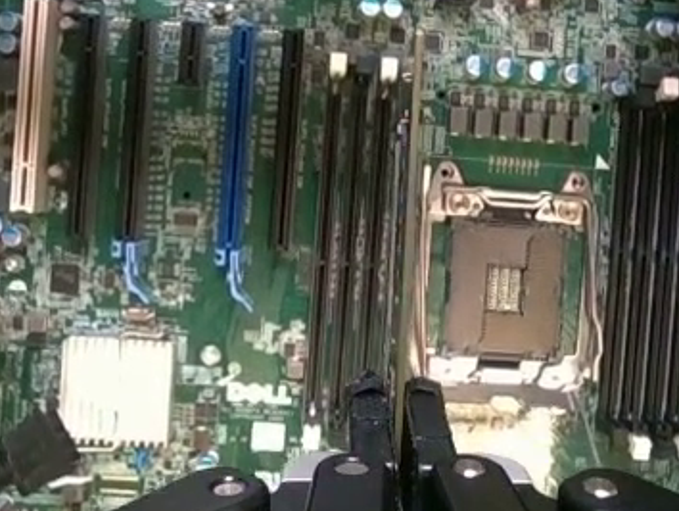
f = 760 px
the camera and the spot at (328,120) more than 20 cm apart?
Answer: yes
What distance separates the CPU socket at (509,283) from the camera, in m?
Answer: approximately 0.319 m
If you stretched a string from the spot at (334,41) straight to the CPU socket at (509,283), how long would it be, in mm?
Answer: approximately 124 mm
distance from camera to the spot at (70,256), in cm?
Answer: approximately 30.9 cm
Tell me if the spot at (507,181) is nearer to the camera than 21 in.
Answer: yes
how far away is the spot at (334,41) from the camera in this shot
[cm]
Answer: approximately 30.7 cm
